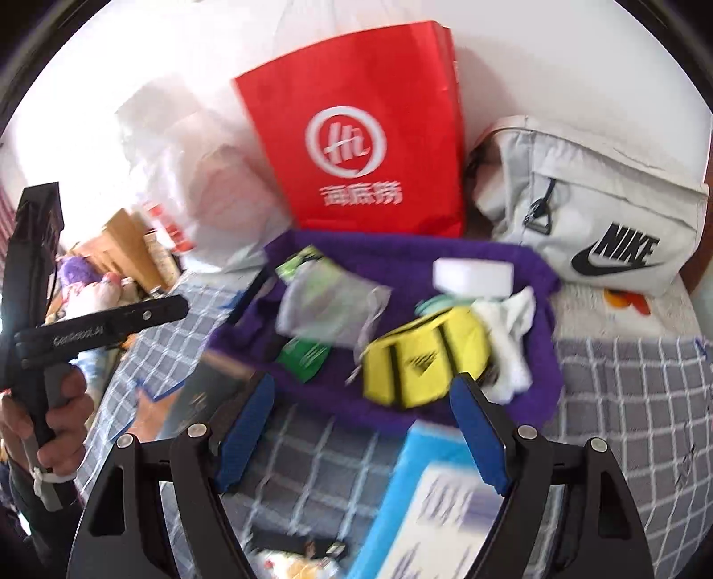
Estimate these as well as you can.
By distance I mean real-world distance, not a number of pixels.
Distance, point [411, 155] to point [271, 97]? -> About 16.7 centimeters
What depth does the camera see point [411, 155] at? -> About 24.3 centimeters
From where the camera stands, is point [227, 210] or point [522, 364] closer? -> Point [522, 364]
how far point [362, 328] from point [457, 138] -> About 21.6 centimeters
